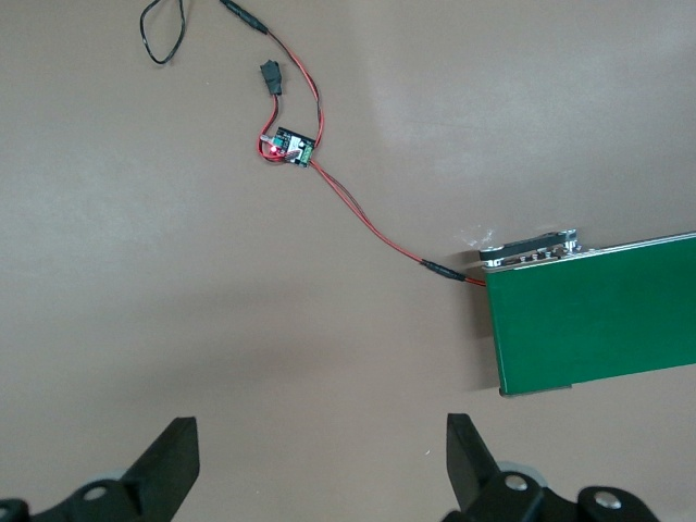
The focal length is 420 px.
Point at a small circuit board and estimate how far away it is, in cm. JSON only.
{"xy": [294, 146], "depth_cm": 51.6}
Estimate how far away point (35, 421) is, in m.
0.590
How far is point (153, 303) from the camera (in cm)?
56.1
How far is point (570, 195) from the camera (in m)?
0.526
